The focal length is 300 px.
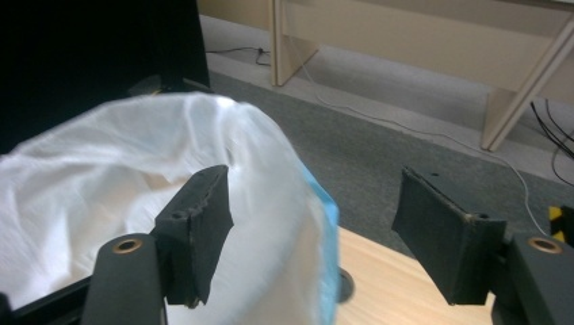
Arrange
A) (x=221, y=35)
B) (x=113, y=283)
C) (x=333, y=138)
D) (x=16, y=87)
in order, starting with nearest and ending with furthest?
(x=113, y=283) → (x=16, y=87) → (x=333, y=138) → (x=221, y=35)

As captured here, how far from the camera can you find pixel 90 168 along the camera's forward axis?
231 mm

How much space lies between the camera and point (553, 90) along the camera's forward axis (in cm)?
115.8

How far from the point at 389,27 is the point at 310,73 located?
675 mm

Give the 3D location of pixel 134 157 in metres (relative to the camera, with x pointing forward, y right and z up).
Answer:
(0.254, -0.131, 0.004)

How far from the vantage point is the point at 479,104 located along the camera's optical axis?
1.701 metres

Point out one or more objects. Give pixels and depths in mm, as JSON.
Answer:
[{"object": "bag", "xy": [137, 197], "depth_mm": 253}]

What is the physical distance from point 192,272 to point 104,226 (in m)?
0.207

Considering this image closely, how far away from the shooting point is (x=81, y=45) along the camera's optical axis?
47.97 inches

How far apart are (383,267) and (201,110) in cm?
32.3

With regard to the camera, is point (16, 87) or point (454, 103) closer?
point (16, 87)

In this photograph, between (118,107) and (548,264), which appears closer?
(548,264)

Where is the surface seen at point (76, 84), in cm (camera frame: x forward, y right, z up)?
(128.2, -92.3, 34.3)

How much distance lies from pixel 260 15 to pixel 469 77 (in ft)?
3.488

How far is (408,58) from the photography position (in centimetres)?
136.0

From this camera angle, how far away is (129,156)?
251mm

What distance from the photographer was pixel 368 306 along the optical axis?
374 millimetres

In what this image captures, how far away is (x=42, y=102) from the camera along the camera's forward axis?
1.200 meters
